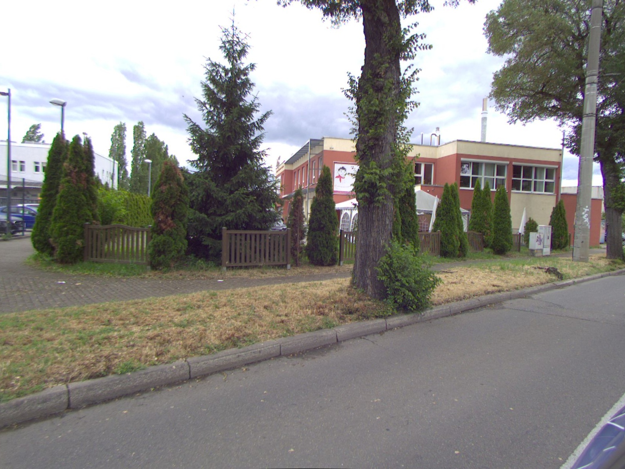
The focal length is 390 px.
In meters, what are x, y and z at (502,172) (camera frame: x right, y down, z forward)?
(13.81, -4.32, 28.24)

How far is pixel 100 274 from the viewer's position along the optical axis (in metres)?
8.98

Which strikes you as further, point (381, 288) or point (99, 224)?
point (99, 224)

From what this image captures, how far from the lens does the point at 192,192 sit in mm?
10880

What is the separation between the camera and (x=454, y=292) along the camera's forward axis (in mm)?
7897

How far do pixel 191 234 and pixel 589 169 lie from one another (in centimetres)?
1570

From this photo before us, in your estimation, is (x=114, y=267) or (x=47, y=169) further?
(x=47, y=169)

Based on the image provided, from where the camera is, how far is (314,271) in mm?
11037

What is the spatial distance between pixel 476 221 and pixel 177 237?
14466 millimetres

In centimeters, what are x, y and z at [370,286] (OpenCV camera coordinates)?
(99, 85, 658)

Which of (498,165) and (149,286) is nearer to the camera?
(149,286)

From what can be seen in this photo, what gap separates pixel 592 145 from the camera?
1583 cm

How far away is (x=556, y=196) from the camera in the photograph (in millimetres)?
28279

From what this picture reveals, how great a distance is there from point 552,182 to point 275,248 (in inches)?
1038

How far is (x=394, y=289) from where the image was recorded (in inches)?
254

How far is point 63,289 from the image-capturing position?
7.24 metres

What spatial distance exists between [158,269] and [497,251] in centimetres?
1663

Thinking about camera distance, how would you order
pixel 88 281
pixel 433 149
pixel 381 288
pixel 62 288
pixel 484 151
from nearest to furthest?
1. pixel 381 288
2. pixel 62 288
3. pixel 88 281
4. pixel 484 151
5. pixel 433 149

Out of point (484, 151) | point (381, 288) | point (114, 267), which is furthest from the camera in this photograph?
point (484, 151)

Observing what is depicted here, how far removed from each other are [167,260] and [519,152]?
2630 centimetres

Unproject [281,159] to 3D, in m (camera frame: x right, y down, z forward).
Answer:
(-3.48, -8.00, 43.02)

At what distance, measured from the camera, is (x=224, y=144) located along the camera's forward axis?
11516 millimetres

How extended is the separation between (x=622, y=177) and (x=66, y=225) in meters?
22.2
